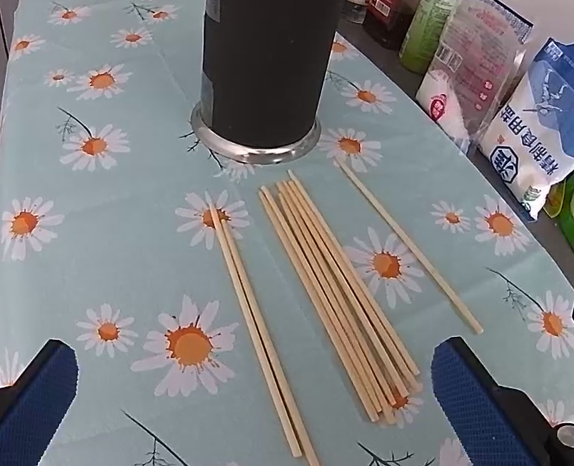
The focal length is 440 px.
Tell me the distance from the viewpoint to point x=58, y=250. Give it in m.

0.285 m

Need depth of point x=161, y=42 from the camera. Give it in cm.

47.8 cm

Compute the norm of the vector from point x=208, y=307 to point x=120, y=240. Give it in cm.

8.3 cm

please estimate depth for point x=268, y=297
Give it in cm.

29.3 cm

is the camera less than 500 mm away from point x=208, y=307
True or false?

true

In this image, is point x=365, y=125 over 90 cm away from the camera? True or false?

false

